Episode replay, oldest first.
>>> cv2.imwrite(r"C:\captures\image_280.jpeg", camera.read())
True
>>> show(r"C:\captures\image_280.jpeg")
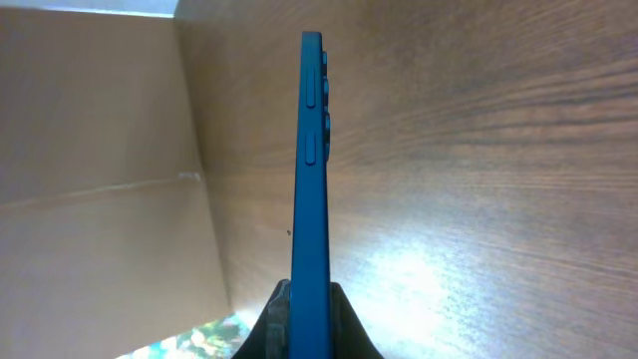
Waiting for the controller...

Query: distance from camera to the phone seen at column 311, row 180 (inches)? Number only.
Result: 4
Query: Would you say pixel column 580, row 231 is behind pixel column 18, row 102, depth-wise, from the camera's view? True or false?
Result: False.
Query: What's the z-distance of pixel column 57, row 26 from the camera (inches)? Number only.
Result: 29
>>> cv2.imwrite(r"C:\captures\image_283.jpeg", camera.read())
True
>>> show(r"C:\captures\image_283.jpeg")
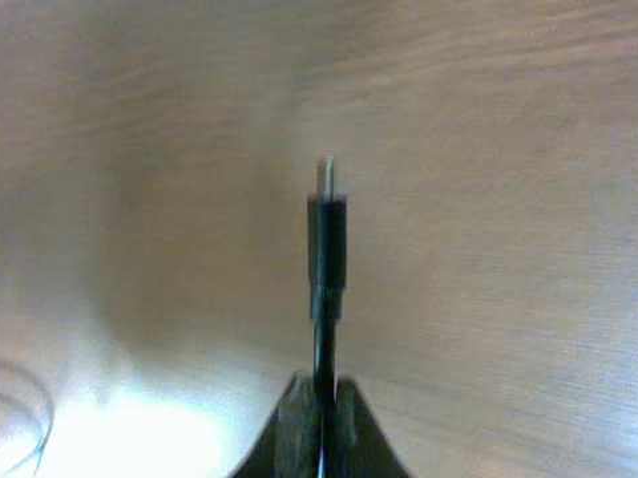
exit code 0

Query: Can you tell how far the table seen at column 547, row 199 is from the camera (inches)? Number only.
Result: 7
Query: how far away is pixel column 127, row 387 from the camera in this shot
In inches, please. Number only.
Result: 15
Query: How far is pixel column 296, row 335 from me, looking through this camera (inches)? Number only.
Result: 10
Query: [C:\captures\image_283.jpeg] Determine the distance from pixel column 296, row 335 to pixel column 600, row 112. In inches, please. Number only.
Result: 7
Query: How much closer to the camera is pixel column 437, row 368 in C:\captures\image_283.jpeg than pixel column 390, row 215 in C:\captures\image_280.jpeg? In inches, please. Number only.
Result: 4
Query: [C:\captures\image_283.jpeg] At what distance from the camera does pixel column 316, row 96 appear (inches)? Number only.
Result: 8
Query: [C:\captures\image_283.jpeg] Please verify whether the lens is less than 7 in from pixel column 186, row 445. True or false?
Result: False.
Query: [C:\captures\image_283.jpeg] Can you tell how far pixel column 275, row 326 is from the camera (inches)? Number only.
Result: 10
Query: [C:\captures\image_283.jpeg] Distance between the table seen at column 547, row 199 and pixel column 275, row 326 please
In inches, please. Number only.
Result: 7
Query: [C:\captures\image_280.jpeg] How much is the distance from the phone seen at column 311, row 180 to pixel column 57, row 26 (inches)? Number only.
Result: 37
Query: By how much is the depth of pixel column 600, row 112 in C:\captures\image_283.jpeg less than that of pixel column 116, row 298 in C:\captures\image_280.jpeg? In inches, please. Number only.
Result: 24
